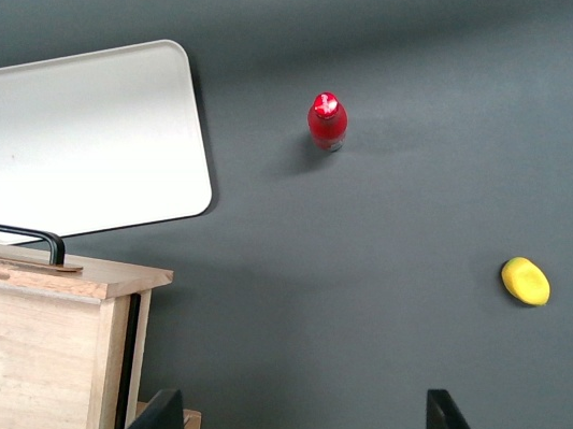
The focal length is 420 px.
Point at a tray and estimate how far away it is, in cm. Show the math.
Pixel: (90, 144)
Edge pixels: (70, 57), (99, 229)
Span in pixels = sqrt((99 - 70)^2 + (229 - 57)^2) = 174 px
Physical span ≈ 26.9 cm
Distance from the camera = focal length * physical span / span in pixels = 420 * 26.9 / 174 = 64.9 cm
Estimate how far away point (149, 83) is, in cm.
63.9
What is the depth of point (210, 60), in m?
0.636
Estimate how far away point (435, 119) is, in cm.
64.3
